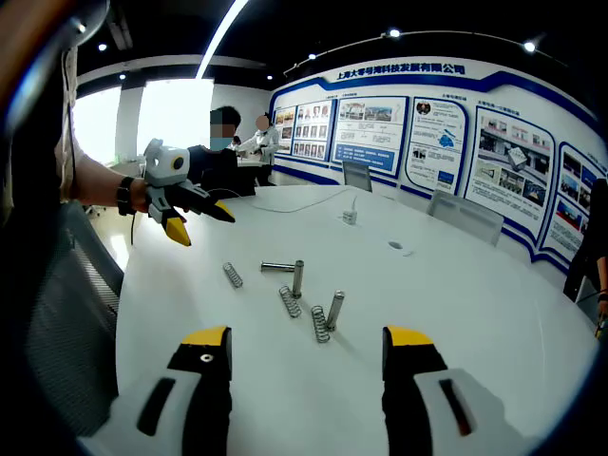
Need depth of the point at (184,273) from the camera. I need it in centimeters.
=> Approximately 28.3 cm
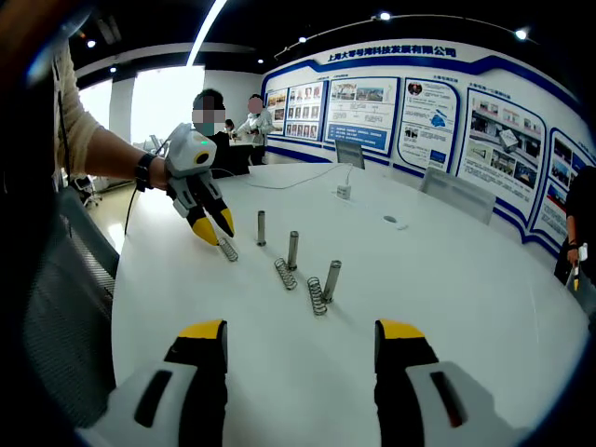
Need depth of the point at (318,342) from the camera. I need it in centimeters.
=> Approximately 17.6 cm
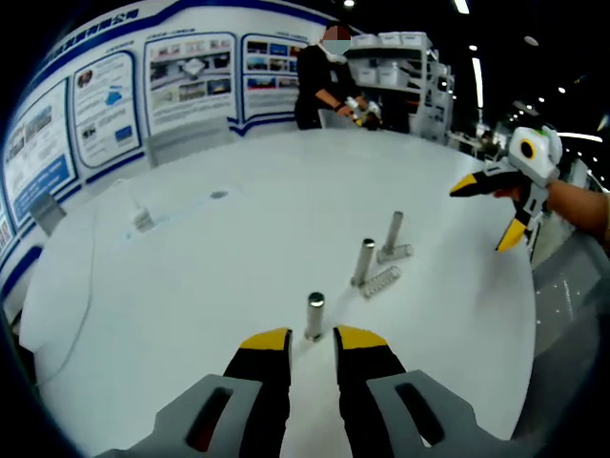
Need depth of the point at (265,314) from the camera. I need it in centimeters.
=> Approximately 18.0 cm
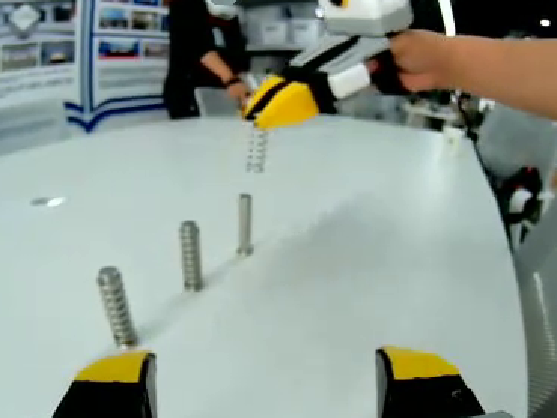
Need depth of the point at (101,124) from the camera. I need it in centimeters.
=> Approximately 200.7 cm
